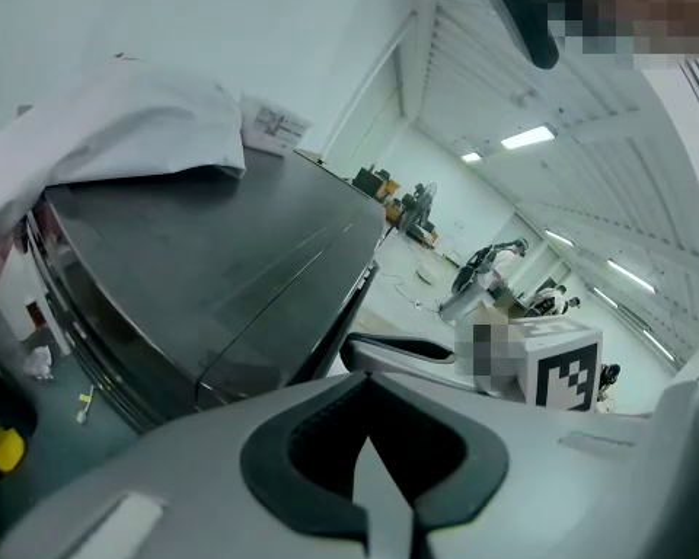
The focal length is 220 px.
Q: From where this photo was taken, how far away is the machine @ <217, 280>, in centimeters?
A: ~12.2 centimeters
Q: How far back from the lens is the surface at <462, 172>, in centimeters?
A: ~456.5 centimeters
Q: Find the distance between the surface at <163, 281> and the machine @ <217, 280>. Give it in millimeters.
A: ~30 millimeters
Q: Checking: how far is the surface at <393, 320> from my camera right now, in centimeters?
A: ~234.6 centimeters
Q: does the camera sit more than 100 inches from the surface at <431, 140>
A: yes
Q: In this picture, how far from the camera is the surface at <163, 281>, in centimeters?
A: ~9.9 centimeters
